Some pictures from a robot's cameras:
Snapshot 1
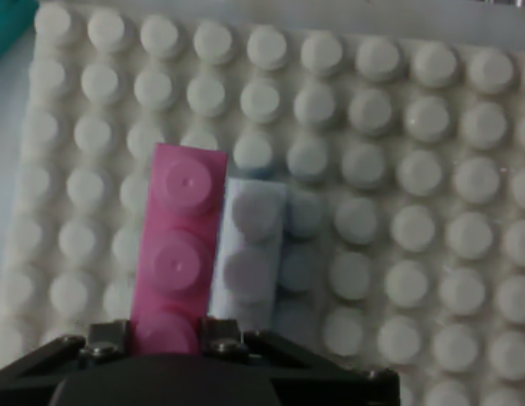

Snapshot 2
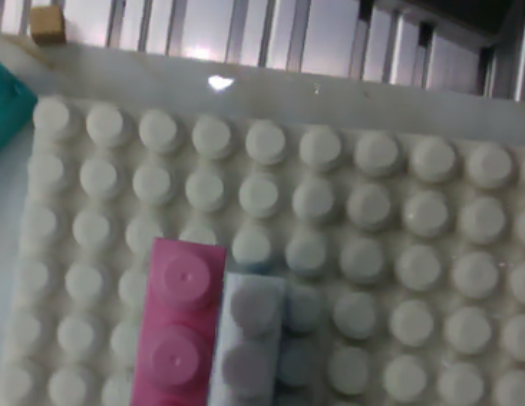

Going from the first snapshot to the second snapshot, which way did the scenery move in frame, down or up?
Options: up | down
down
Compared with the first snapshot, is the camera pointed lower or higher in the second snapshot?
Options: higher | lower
higher
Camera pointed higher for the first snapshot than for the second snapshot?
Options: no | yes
no
